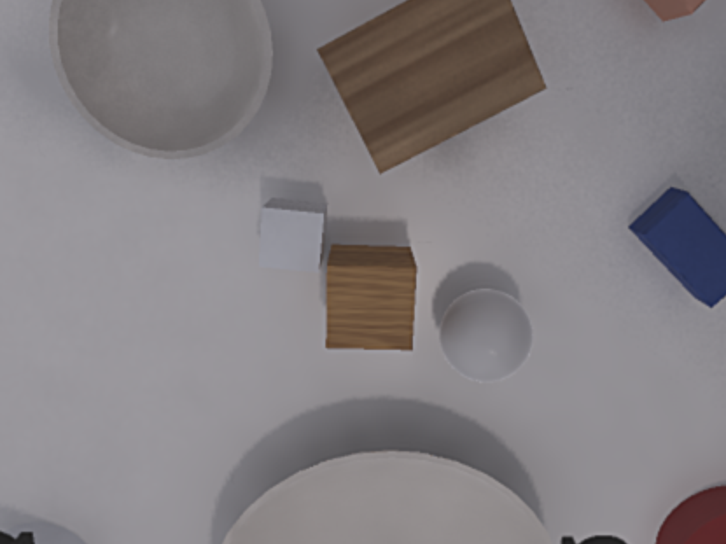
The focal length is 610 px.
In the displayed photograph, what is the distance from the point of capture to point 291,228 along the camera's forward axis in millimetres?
242

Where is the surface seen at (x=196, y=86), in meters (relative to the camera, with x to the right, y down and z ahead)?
(-0.066, -0.074, 0.247)

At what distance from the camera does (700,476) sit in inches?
11.84

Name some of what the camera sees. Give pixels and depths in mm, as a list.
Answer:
- block [369, 298]: 238 mm
- bowl [160, 44]: 242 mm
- ball [485, 334]: 239 mm

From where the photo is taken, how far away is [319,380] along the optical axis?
28.6cm

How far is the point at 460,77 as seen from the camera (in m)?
0.199

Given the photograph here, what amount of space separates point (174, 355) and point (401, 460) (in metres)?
0.115

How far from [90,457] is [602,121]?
282 mm

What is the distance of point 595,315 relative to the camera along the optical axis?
27.7 cm

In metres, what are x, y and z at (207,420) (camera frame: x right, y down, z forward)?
(-0.074, 0.071, 0.292)

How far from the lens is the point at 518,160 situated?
25.8 cm

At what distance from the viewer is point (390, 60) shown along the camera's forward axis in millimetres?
198

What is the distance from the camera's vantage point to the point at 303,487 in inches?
11.14
